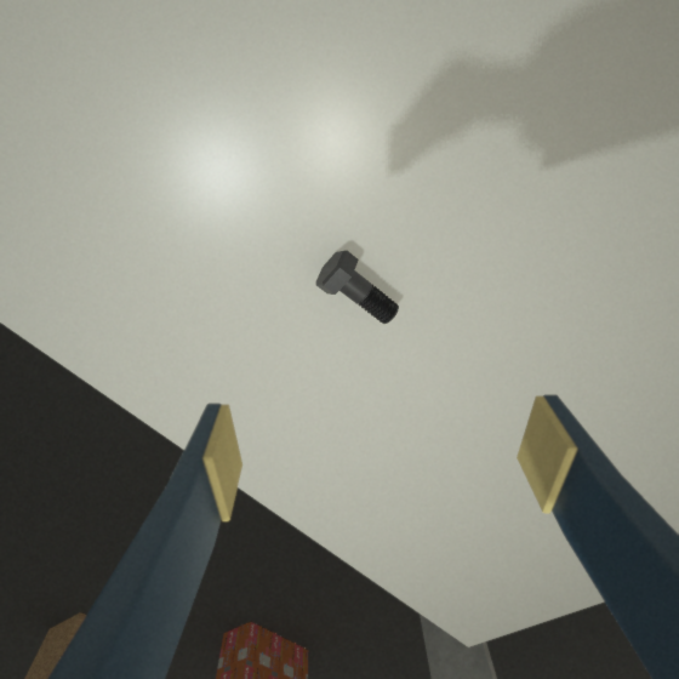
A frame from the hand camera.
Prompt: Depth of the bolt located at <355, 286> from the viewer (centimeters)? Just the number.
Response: 30.0

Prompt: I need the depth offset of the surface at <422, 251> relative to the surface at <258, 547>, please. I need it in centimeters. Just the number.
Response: -127.2

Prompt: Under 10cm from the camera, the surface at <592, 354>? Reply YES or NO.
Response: NO.

